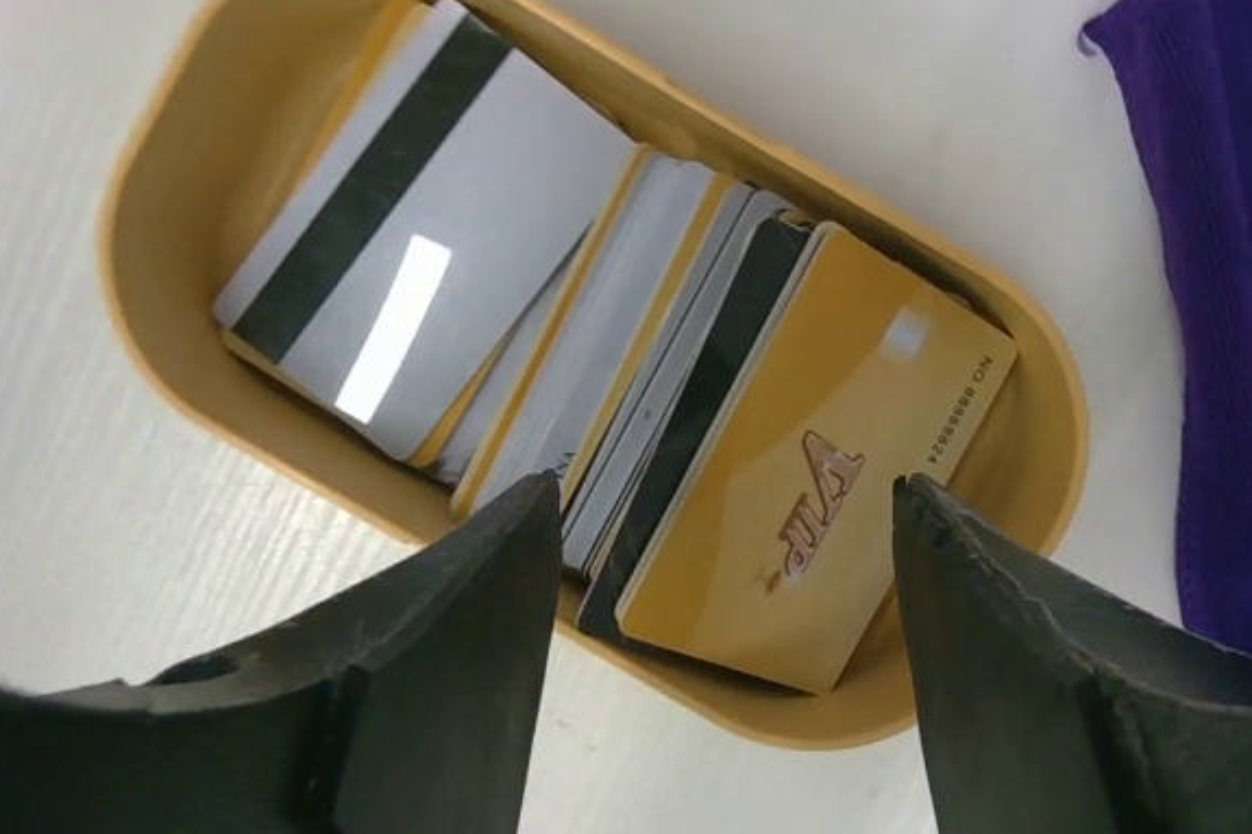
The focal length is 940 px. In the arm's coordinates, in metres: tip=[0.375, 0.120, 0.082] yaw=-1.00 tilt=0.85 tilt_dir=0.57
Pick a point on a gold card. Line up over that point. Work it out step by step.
Gold card: pixel (856, 408)
Where the gripper would land: (725, 465)
Gap right in the picture ≈ 0.026 m
Gap up in the picture ≈ 0.011 m
Picture right, in the arm's axes = (cos(yaw), sin(yaw)) = (cos(-1.00), sin(-1.00)) = (0.540, -0.841)
Picture up, in the arm's axes = (-sin(yaw), cos(yaw)) = (0.841, 0.540)
Move = gap right × picture right + gap up × picture up = 0.026 × (0.540, -0.841) + 0.011 × (0.841, 0.540) = (0.023, -0.016) m
Goal = tip + move = (0.375, 0.120) + (0.023, -0.016) = (0.398, 0.104) m
Distance to move = √(0.023² + (-0.016)²) = 0.028 m
Lined up before moving (within 0.02 m)? 0.028 ≥ 0.02, so no
